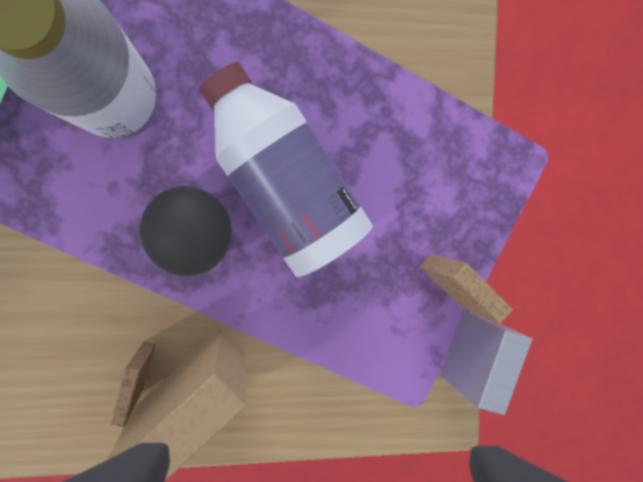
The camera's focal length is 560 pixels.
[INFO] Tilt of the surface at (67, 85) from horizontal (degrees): 66
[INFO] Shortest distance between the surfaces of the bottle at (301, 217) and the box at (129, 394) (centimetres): 10.6
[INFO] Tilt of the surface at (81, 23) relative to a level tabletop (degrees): 66
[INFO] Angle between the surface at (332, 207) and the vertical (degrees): 68
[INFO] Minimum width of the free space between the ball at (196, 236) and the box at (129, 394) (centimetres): 5.5
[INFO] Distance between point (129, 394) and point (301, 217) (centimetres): 14.4
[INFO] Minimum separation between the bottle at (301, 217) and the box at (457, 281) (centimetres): 5.3
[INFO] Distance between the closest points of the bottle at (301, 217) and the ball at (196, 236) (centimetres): 1.3
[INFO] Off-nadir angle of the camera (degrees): 9
